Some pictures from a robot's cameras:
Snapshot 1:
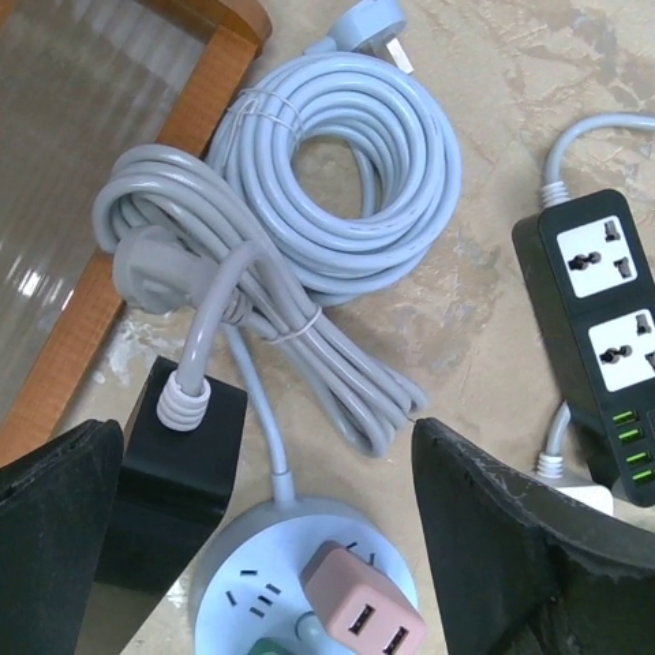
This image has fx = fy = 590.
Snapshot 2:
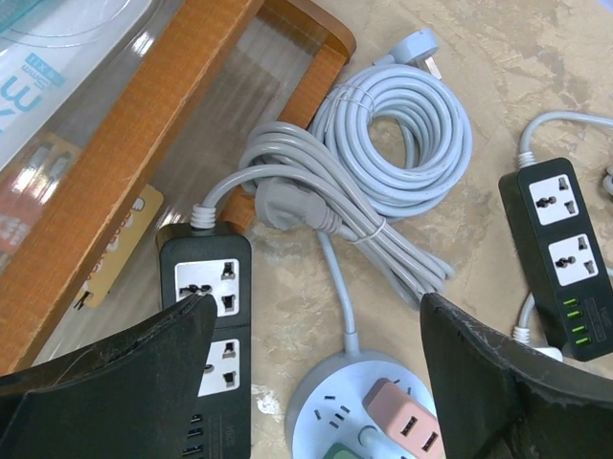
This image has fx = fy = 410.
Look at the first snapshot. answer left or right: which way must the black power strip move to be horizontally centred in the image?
left
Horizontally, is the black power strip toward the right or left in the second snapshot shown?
right
